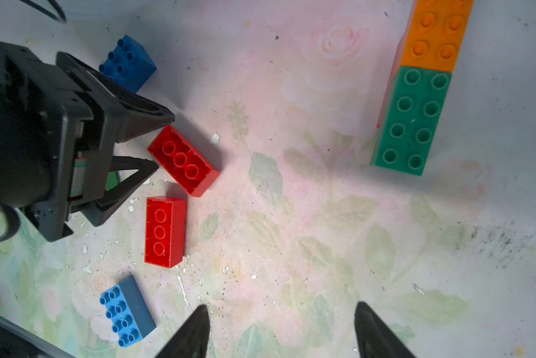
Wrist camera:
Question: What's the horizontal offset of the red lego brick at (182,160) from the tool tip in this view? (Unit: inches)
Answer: Roughly 3.5 inches left for the red lego brick at (182,160).

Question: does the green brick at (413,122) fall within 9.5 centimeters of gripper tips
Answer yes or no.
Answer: no

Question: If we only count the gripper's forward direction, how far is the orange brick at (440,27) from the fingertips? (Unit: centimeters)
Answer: That'd be 10.6 centimeters.

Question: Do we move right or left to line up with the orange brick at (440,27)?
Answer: right

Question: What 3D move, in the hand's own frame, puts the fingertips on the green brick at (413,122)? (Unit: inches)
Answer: The hand-frame displacement from the fingertips to the green brick at (413,122) is 3.6 inches right, 2.3 inches up and 3.4 inches forward.

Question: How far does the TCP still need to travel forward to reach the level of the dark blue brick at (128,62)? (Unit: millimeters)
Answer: About 186 millimeters.

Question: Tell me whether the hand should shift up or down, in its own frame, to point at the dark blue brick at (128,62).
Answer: In gripper coordinates, the vertical direction toward the dark blue brick at (128,62) is up.

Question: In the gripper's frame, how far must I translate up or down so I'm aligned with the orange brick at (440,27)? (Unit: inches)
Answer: The TCP, moving up or down in the gripper frame to center on the orange brick at (440,27), needs to go 4.4 inches up.

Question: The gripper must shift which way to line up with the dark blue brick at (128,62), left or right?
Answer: Easy: left.

